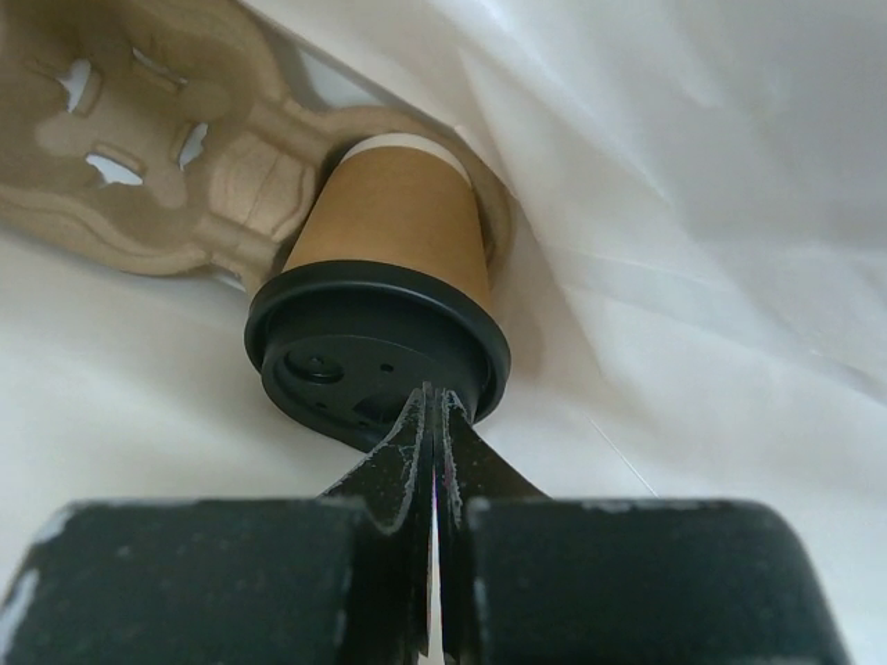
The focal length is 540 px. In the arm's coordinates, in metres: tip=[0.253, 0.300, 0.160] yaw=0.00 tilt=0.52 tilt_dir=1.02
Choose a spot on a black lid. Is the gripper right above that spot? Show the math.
Black lid: pixel (347, 335)
Going straight down, the gripper lands at: (353, 262)
Gap right in the picture ≈ -0.019 m
Gap up in the picture ≈ 0.015 m (as if seen from straight overhead; perspective puts the point's pixel below the landing spot)
Picture right, in the arm's axes = (cos(yaw), sin(yaw)) = (cos(0.00), sin(0.00)) = (1.000, 0.000)
Picture up, in the arm's axes = (-sin(yaw), cos(yaw)) = (0.000, 1.000)
Move = gap right * picture right + gap up * picture up = -0.019 * (1.000, 0.000) + 0.015 * (0.000, 1.000) = (-0.019, 0.015) m
Target = tip + move = (0.253, 0.300) + (-0.019, 0.015) = (0.234, 0.315) m
Distance to move = sqrt((-0.019)^2 + 0.015^2) = 0.024 m
Lined up (within 0.02 m)? 0.024 >= 0.02, so no
